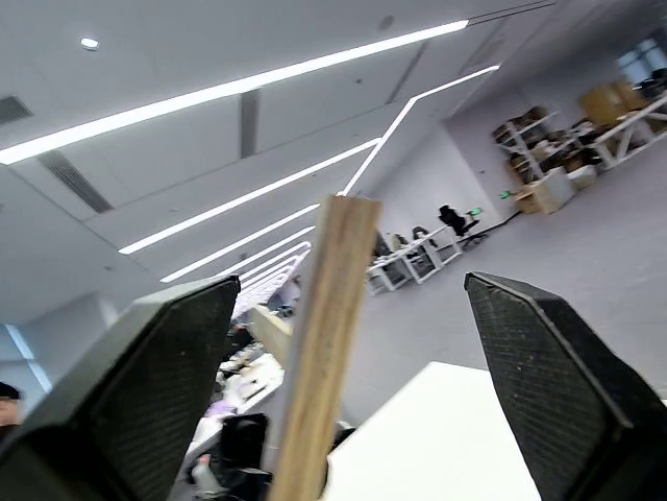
Input: What depth does the camera see the spot at pixel (189,296) at in cm?
Output: 7.1 cm
Input: Taking depth into account, what's the distance between the spot at pixel (203,296) and the spot at pixel (221,299) in cm?
Output: 0.9 cm
Input: Estimate the real-world distance between the spot at pixel (222,319) and the spot at pixel (189,296). In cm, please.
Output: 1.7 cm
Input: Give me the direct distance from the spot at pixel (515,305) to the spot at pixel (558,339). In cm, please.
Output: 1.3 cm
Input: The spot at pixel (221,299) and the spot at pixel (558,339): which of them is farther from the lens?
Output: the spot at pixel (221,299)
Input: Is the spot at pixel (222,319) more than 6 cm from where the picture was taken?
Output: yep
